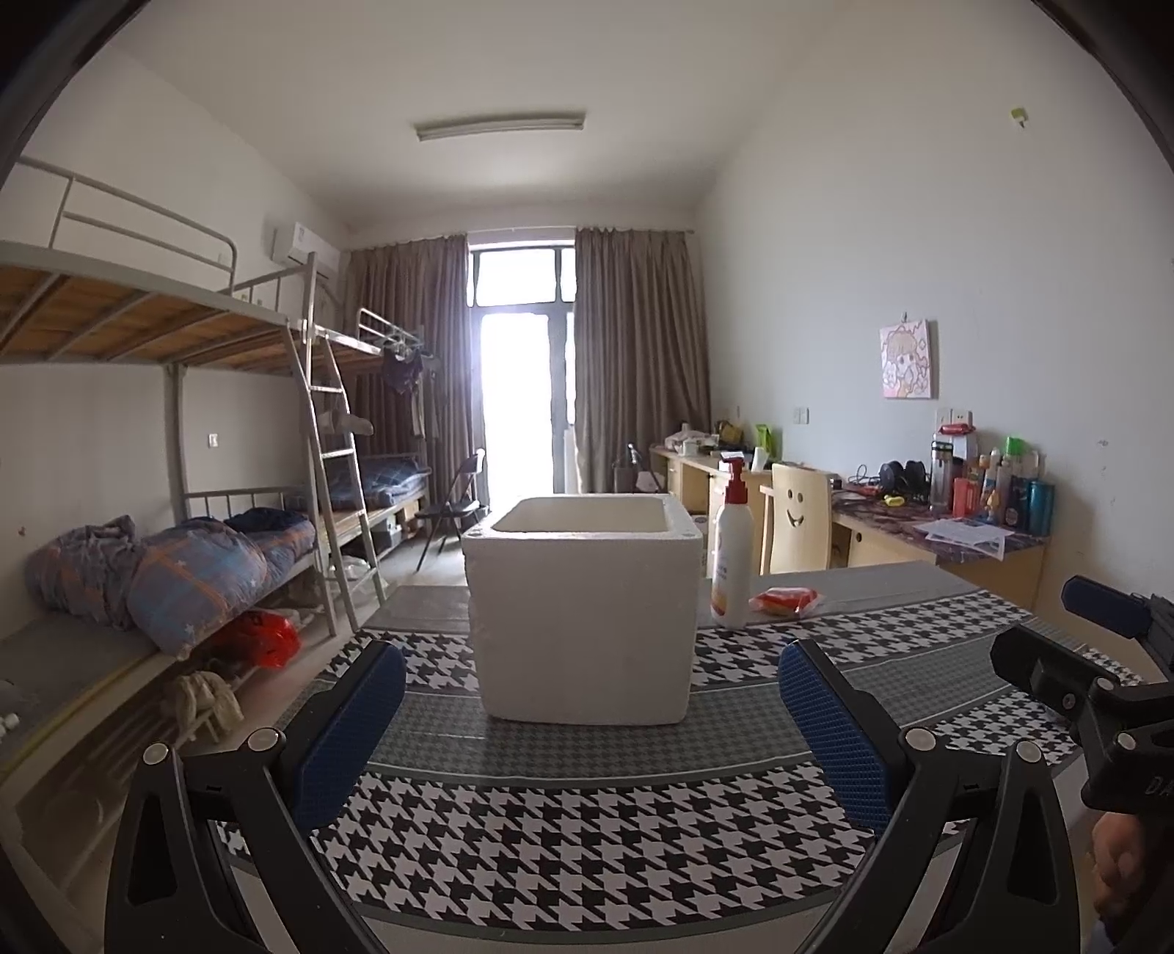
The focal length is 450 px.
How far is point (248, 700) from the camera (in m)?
1.268
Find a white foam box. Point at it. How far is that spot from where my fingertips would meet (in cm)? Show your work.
Where the fingertips would meet: at (589, 629), depth ≈ 13.1 cm
White foam box: at (580, 584), depth ≈ 31.4 cm
Forward = object depth − fingertip depth = 31.4 − 13.1 = 18.3 cm
Right of the fingertips ≈ -0.6 cm
Down from the fingertips ≈ 1.6 cm
Total distance = √(forward² + right² + down²) = √(18.3² + (-0.6)² + 1.6²) = 18.4 cm
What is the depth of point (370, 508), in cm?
286.6
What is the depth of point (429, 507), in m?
3.605
